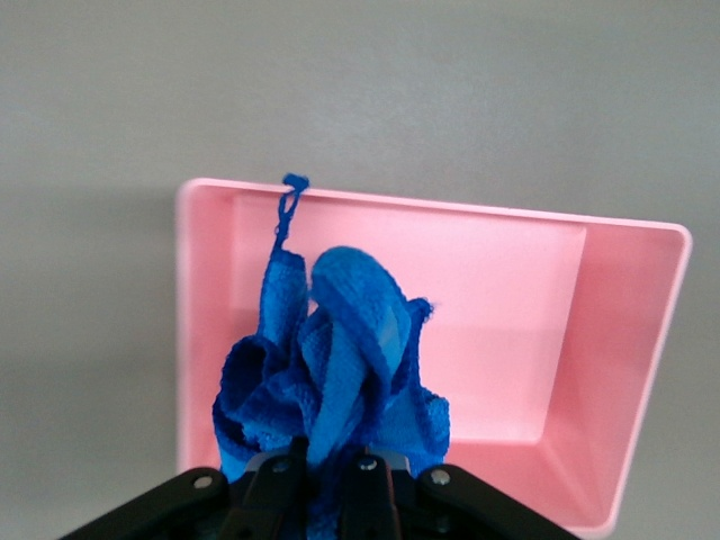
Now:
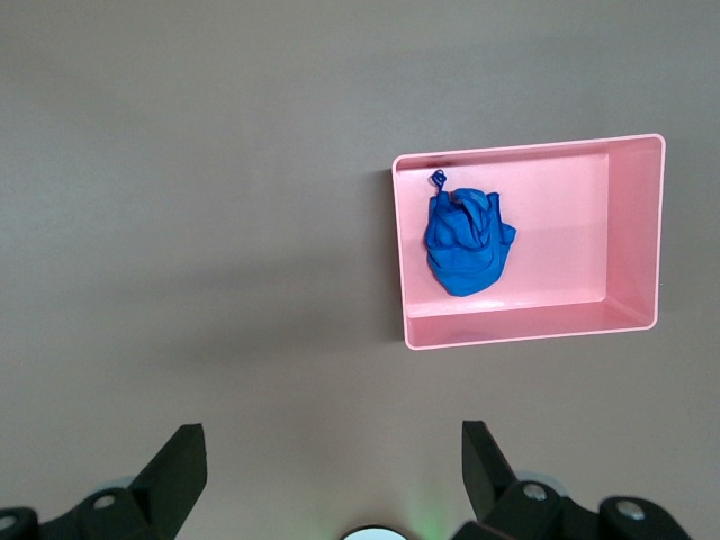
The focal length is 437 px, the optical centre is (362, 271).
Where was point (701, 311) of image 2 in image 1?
[667, 472]
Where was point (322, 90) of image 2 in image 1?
[116, 23]
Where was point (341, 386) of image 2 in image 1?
hidden
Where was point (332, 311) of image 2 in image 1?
[107, 401]
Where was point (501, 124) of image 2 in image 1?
[427, 147]
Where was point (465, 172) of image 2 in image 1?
[355, 216]
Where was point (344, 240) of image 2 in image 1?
[137, 292]
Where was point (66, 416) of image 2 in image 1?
out of view
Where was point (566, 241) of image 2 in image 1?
[498, 350]
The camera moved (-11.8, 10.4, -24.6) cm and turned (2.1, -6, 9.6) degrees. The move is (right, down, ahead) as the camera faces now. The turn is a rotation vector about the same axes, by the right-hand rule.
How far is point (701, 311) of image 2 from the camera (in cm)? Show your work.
Match in image 1: (667, 472)
Lens distortion: small
With the camera's turn undone = (667, 472) rotated by (-2.1, 6, -9.6) degrees = (782, 447)
Disparity in y = 447 − 311 = 136 px
Pixels from centre = 447 − 271 = 176 px
Depth = (focal length × move down − pixels from centre × move ahead) / disparity = (437 × 10.4 − 176 × (-24.6)) / 136 = (4544.8 − (-4329.6)) / 136 = 8874.4 / 136 = 65.3 cm
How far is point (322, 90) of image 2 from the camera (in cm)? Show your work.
Match in image 1: (116, 23)
Lens distortion: small
With the camera's turn undone = (116, 23) rotated by (-2.1, 6, -9.6) degrees = (143, 94)
Disparity in x = 143 − 322 = -179 px
Pixels from centre = 143 − 362 = -219 px
Depth = (focal length × move right − pixels from centre × move ahead) / disparity = (437 × (-11.8) − (-219) × (-24.6)) / (-179) = (-5156.6 − 5387.4) / (-179) = -10544 / (-179) = 58.9 cm
